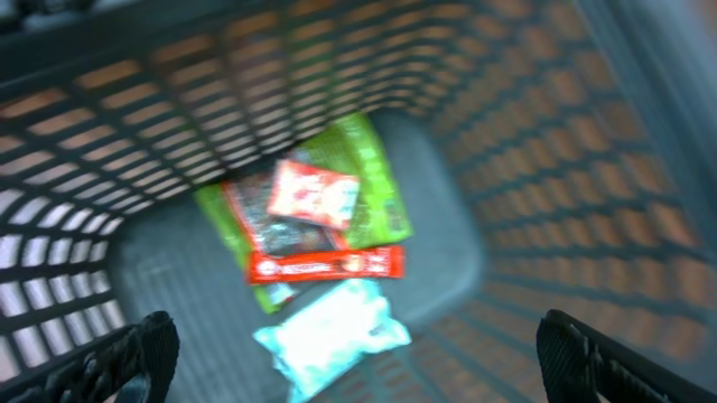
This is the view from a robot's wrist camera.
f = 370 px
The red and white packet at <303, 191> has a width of 4.9 cm.
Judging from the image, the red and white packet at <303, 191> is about 7.7 cm long.
